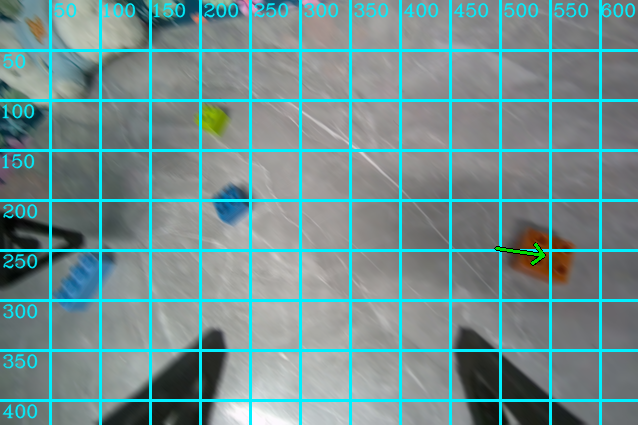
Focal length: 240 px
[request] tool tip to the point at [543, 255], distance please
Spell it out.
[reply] nineteen centimetres
